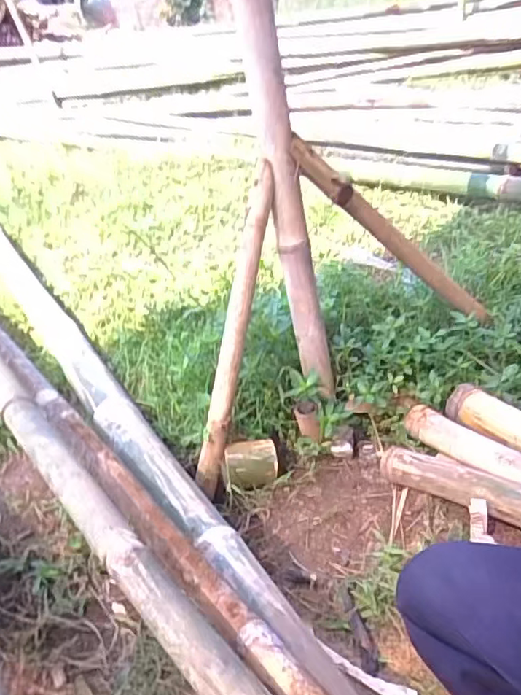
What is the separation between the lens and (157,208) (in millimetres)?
2134

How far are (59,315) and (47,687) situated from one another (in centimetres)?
93.3

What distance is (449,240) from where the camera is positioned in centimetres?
152.6

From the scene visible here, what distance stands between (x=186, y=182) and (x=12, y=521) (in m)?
1.621

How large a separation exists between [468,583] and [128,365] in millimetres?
948

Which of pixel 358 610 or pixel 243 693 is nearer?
pixel 243 693

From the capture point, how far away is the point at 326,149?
2.297 metres

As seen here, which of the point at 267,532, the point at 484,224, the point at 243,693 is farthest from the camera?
the point at 484,224

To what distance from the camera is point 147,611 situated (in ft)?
1.952

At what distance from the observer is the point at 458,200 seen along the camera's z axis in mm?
1761

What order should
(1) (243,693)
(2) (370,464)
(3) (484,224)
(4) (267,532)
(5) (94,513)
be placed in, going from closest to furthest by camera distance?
(1) (243,693), (5) (94,513), (4) (267,532), (2) (370,464), (3) (484,224)

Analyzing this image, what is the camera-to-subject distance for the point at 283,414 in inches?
43.30

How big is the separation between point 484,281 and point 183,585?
946mm

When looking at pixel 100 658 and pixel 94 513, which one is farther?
pixel 100 658

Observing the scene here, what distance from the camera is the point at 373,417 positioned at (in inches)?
43.01

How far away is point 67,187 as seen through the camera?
8.163 feet

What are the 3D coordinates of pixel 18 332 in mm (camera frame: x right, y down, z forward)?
(-598, -18, 1547)

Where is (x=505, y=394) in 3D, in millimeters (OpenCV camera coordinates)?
(473, 94, 1033)

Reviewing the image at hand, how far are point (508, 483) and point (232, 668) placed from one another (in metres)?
0.511

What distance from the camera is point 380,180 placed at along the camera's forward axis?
197.8 centimetres

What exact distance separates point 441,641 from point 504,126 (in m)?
2.242

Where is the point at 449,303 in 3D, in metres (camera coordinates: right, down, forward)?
(0.399, -0.082, 1.164)
